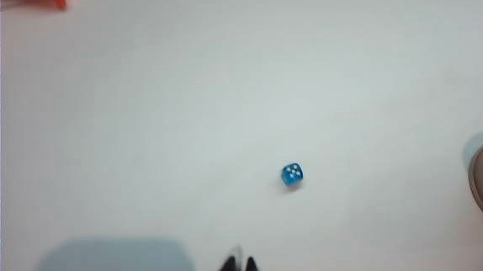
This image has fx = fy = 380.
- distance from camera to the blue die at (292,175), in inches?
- It's 10.1 in away.
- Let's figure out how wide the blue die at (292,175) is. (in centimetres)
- Around 1.6 cm, I'd say.
